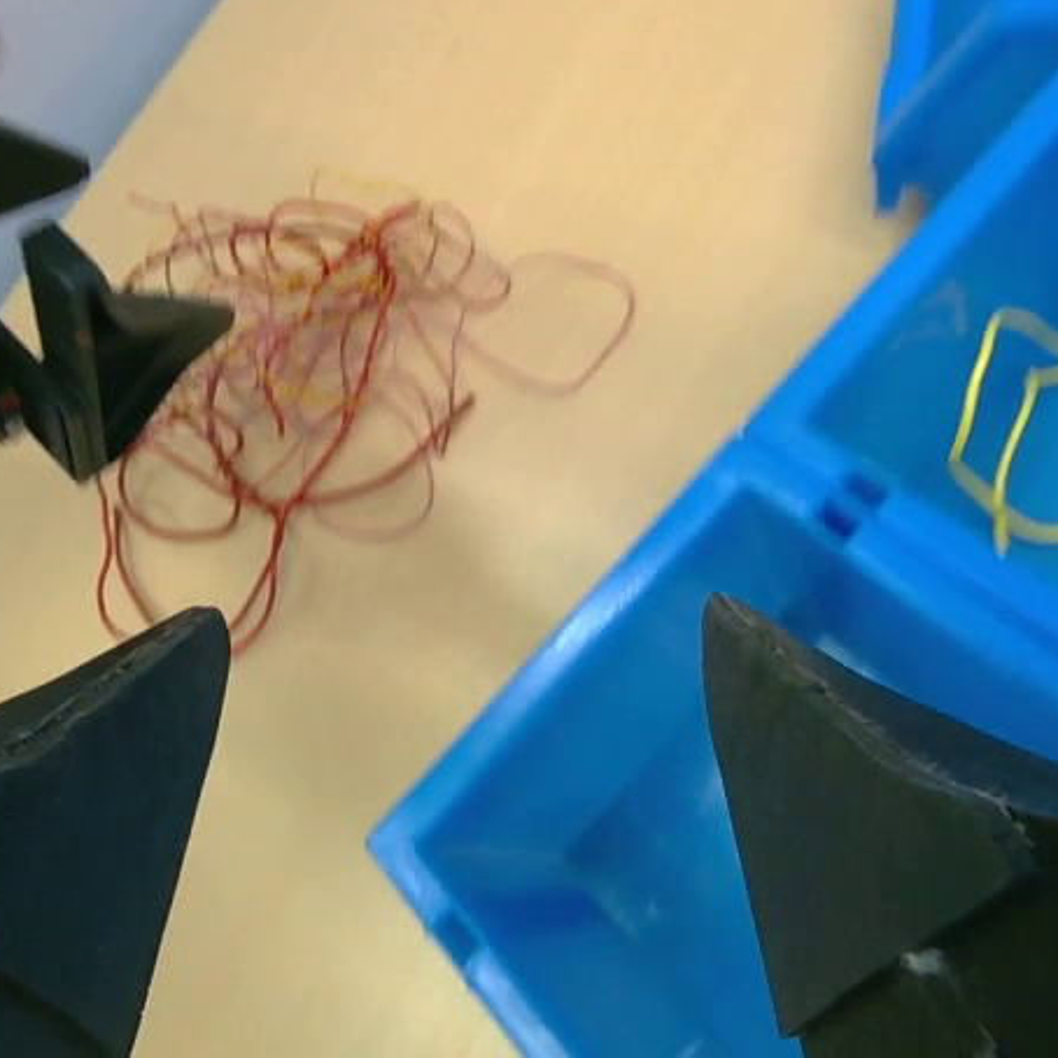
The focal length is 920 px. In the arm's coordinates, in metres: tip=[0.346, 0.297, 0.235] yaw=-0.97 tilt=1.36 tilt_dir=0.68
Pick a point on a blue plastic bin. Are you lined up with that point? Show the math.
Blue plastic bin: pixel (1031, 26)
Going straight down, the gripper lands at: (704, 809)
Offset right in the image ≈ 0.140 m
Offset up in the image ≈ 0.190 m
Image right, in the arm's axes = (cos(yaw), sin(yaw)) = (cos(-0.97), sin(-0.97)) = (0.565, -0.825)
Image up, in the arm's axes = (-sin(yaw), cos(yaw)) = (0.825, 0.565)
Move = offset right · image right + offset up · image up = 0.140 · (0.565, -0.825) + 0.190 · (0.825, 0.565) = (0.236, -0.008) m
Goal = tip + move = (0.346, 0.297) + (0.236, -0.008) = (0.582, 0.289) m
Distance to move = √(0.236² + (-0.008)²) = 0.236 m
Lined up (within 0.02 m)? 0.236 ≥ 0.02, so no
